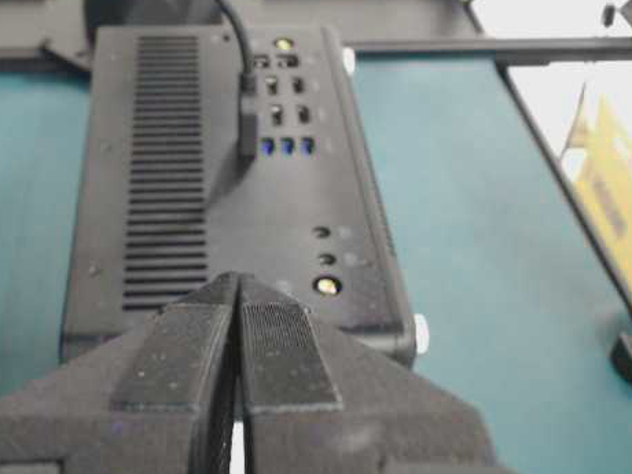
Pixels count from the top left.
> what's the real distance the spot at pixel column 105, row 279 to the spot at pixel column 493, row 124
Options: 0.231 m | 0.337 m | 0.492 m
0.492 m
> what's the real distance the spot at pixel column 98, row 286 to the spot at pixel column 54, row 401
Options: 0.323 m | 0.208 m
0.208 m
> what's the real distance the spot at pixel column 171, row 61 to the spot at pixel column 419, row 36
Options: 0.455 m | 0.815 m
0.455 m
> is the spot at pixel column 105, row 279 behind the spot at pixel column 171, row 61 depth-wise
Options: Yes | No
No
